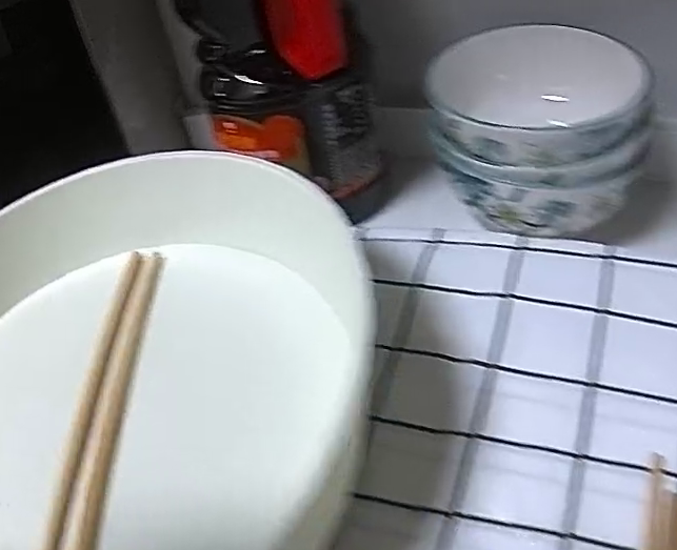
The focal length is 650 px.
closer one? the point at (170, 359) / the point at (93, 4)
Options: the point at (93, 4) | the point at (170, 359)
Answer: the point at (170, 359)
Need depth of the point at (38, 423) from the camera.
Options: 14.0cm | 30.1cm
Answer: 30.1cm
What's the depth of the point at (18, 391) in this frame?
Options: 57.7cm | 103.8cm | 186.7cm | 32.0cm
Answer: 32.0cm
Which object has the greater depth, the point at (64, 496) or the point at (172, 222)?
Options: the point at (172, 222) | the point at (64, 496)
Answer: the point at (172, 222)
Range to the point at (415, 370)?
Options: 30.6cm | 16.4cm
Answer: 30.6cm
how far apart the point at (93, 4) and the point at (64, 496)
Options: 4.1cm | 8.0cm | 15.5cm | 30.1cm
Answer: 30.1cm
How long would a straight line from the point at (172, 222) to the point at (415, 370) be?
Options: 68.7cm | 33.7cm | 139.8cm | 16.6cm
Answer: 16.6cm
